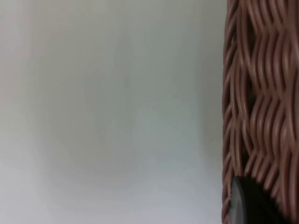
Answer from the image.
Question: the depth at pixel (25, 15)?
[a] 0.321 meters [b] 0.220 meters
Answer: [b] 0.220 meters

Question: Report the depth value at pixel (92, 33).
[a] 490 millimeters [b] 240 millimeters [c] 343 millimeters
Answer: [b] 240 millimeters

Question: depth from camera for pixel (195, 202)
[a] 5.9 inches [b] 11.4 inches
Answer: [b] 11.4 inches

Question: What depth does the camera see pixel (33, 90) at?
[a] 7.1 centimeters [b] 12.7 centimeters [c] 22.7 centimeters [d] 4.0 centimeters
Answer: [c] 22.7 centimeters

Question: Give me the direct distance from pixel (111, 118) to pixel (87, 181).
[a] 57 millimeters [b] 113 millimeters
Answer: [a] 57 millimeters

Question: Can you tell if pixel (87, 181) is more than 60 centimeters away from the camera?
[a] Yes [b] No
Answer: [b] No

